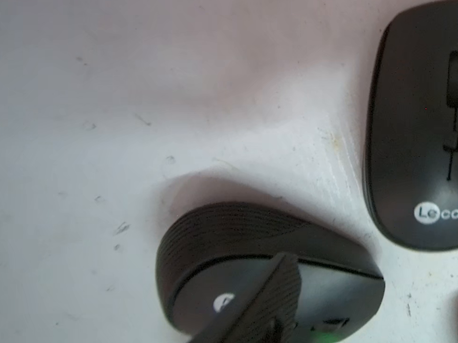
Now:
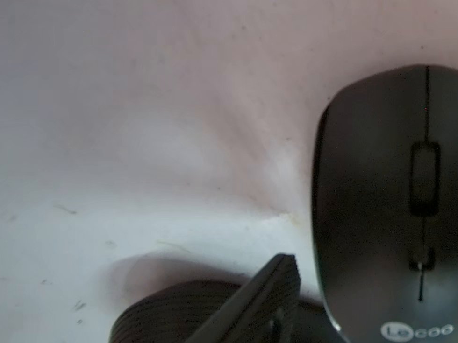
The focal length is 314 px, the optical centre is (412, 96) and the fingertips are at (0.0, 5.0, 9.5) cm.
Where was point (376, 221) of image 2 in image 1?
[419, 112]
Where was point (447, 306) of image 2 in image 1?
out of view
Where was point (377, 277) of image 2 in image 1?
[416, 161]
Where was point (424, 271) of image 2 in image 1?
[453, 153]
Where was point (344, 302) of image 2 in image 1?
[387, 189]
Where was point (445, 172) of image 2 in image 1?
out of view
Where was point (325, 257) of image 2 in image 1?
[376, 145]
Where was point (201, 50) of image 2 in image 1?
out of view
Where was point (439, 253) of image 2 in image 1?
out of view
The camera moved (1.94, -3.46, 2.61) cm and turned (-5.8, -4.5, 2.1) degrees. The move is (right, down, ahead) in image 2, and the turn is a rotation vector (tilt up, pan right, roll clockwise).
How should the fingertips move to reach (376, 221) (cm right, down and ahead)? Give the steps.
In image 1: (419, 112)
Lens distortion: small
Corrected for the turn = (419, 112) rotated by (5.8, 4.5, -2.1) degrees = (444, 79)
Parallax in y = 79 - 221 = -142 px
Pixels from centre = 79 - 96 = -17 px
Depth = (focal length * move down - pixels from centre * move ahead) / parallax = (314 * (-3.46) - (-17) * 2.61) / (-142) = (-1086.44 - (-44.37)) / (-142) = -1042.07 / (-142) = 7.3 cm
Right of the camera = (x - centre x) * depth / focal length = (376 - 412) * 7.3 / 314 = -0.8 cm
Down from the camera = (y - centre y) * depth / focal length = (221 - 96) * 7.3 / 314 = 2.9 cm
Offset = (right, down, depth) - fingertips = (-0.8, 2.9, 7.3) - (0.0, 5.0, 9.5) = (-0.8, -2.1, -2.2) cm
Is that point where the fingertips would close? no
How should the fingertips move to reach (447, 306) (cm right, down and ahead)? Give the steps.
In image 1: out of view, so can't triangulate
Estimated depth ≈ 8.6 cm
Right of the camera ≈ 1.0 cm
Down from the camera ≈ 5.4 cm
Offset = (right, down, depth) - fingertips = (1.0, 5.4, 8.6) - (0.0, 5.0, 9.5) = (1.0, 0.4, -0.9) cm
Is that point where the fingertips would close? yes
